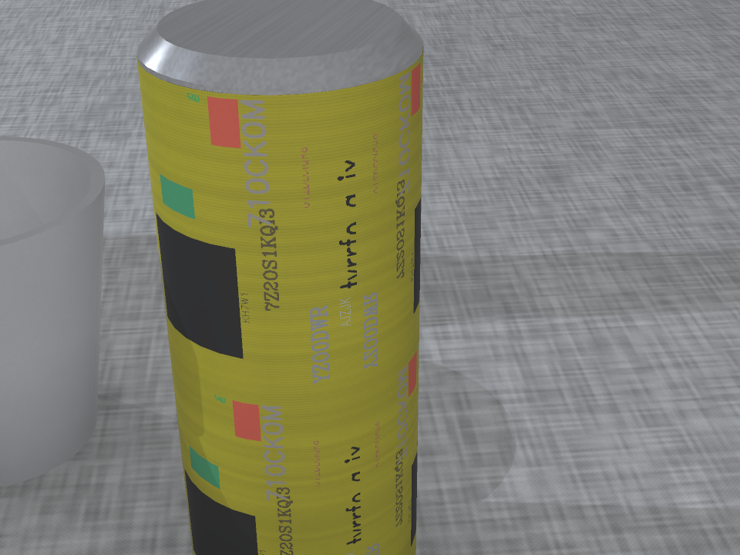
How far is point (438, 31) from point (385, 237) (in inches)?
19.17

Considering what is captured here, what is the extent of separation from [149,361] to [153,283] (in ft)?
0.169

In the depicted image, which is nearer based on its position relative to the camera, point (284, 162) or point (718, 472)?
point (284, 162)

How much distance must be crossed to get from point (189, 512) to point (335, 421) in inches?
2.05

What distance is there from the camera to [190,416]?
22.7 cm

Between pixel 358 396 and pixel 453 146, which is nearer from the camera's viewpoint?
pixel 358 396

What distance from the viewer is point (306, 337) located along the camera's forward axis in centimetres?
20.6

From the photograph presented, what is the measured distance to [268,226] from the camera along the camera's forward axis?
0.639 ft

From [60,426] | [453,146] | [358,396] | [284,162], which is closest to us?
[284,162]

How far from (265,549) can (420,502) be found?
0.067 metres

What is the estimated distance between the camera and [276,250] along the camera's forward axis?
0.646 feet

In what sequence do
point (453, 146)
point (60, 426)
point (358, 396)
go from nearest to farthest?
point (358, 396) → point (60, 426) → point (453, 146)

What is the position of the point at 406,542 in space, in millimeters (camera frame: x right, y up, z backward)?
(8, -60, -249)

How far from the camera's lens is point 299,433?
216 millimetres

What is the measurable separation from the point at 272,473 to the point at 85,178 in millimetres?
119

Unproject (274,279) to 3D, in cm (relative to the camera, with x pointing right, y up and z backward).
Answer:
(-1.7, 0.0, -20.0)

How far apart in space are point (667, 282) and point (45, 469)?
220 millimetres

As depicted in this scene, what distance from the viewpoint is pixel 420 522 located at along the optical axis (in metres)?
0.282

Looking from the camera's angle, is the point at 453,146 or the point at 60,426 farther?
the point at 453,146

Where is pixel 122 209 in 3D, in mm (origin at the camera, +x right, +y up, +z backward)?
(-101, 28, -450)

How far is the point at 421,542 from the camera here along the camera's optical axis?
0.276 meters

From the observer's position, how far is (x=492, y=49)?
0.637 m

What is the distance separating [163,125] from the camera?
19.5 cm
